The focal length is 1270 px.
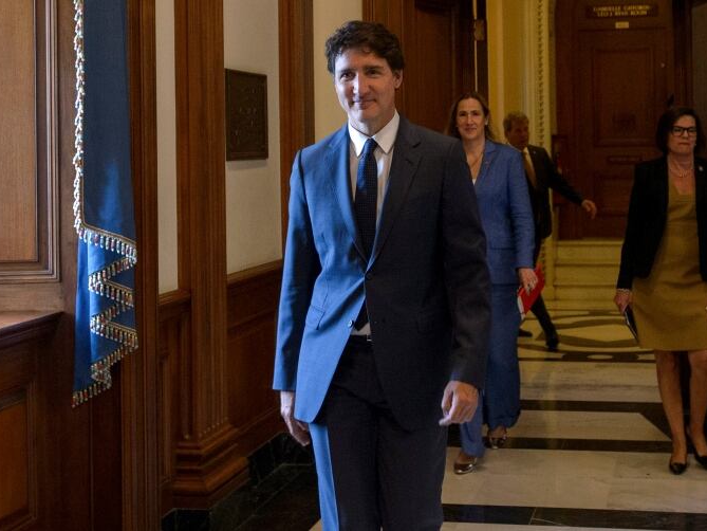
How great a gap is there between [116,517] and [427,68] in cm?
435

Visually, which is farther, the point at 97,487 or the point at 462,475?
the point at 462,475

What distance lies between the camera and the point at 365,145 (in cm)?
291

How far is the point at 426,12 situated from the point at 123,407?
4.34 meters

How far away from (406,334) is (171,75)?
6.96 feet

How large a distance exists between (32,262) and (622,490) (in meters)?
2.73

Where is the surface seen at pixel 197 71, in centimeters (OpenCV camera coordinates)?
(-58, -72, 472)

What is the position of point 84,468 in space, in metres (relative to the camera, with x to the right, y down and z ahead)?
(-0.82, 0.62, 3.87)

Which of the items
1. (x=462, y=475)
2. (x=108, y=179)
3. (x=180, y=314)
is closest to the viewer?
(x=108, y=179)

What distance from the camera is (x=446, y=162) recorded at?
290cm

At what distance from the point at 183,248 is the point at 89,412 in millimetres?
1013

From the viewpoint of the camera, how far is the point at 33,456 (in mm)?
3629

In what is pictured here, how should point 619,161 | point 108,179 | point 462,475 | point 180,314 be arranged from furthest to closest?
point 619,161 → point 462,475 → point 180,314 → point 108,179

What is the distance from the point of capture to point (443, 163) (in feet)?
9.51

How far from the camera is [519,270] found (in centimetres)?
566

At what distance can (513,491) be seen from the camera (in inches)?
209

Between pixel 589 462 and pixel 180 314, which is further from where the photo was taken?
pixel 589 462

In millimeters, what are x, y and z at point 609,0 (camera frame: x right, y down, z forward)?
(2783, -2881, 13857)

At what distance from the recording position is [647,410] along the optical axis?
699 centimetres

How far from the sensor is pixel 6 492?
3490 millimetres

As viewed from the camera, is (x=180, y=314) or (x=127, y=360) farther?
(x=180, y=314)

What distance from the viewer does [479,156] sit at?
5.80 meters

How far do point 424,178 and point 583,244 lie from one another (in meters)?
10.5
